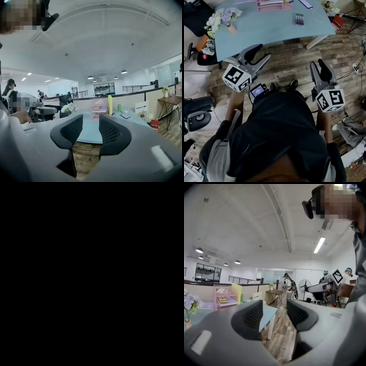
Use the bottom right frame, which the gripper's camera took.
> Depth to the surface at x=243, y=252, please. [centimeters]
432.7
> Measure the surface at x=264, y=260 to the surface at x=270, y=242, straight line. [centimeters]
165.3
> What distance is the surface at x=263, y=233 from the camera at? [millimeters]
2312
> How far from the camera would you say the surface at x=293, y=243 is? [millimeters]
2835
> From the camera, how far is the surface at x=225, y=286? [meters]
0.596
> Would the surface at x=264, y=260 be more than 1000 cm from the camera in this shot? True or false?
false
